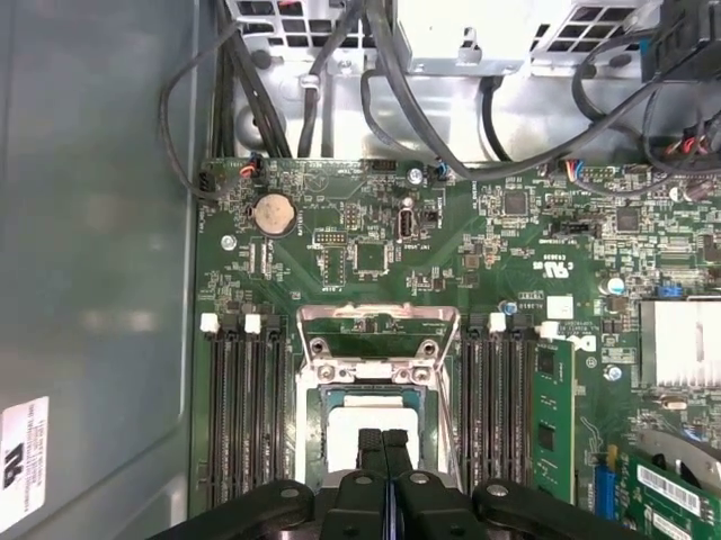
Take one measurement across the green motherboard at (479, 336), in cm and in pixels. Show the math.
Physical size ≈ 22.7 cm
Edge pixels: (195, 336), (652, 336)
Apparent size = 652 − 195 = 457 px
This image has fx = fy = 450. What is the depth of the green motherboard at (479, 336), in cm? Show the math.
Depth = focal length × physical size ÷ apparent size = 450 × 22.7 ÷ 457 = 22.4 cm
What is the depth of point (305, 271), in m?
0.226
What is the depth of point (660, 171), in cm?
22.4
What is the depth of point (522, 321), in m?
0.207
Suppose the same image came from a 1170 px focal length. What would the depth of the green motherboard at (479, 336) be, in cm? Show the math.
Depth = focal length × physical size ÷ apparent size = 1170 × 22.7 ÷ 457 = 58.1 cm
